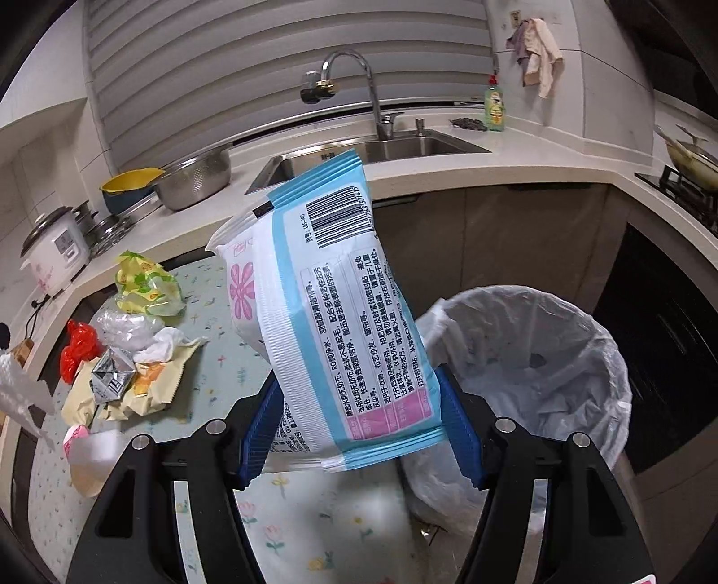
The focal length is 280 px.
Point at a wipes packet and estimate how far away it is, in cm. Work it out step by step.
Position in the image: (342, 341)
Edge pixels: (263, 342), (400, 294)
Size in the image = sqrt((400 - 263)**2 + (342 - 294)**2) = 145 px
True size ~ 4.9 cm
Depth = focal length * true size / size in the image = 280 * 4.9 / 145 = 9.5 cm
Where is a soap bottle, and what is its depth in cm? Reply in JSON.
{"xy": [494, 96], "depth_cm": 69.1}
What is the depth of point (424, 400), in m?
0.096
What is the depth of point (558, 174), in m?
0.469
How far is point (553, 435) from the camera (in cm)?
27.1
